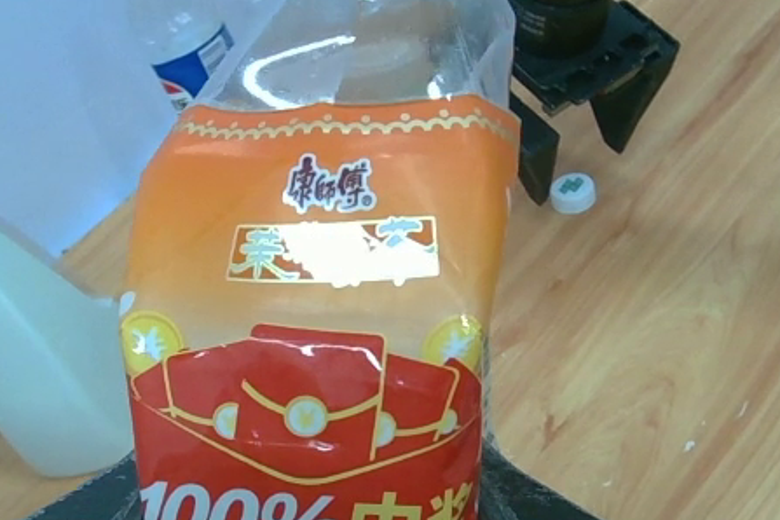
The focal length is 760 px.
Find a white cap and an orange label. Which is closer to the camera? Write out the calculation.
White cap: pixel (573, 191), depth: about 52.5 cm
Orange label: pixel (321, 210), depth: about 9.2 cm
Compare the depths: 9.2 < 52.5
Closer: orange label
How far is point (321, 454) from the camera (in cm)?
8.5
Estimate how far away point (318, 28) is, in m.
0.108
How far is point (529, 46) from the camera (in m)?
0.416
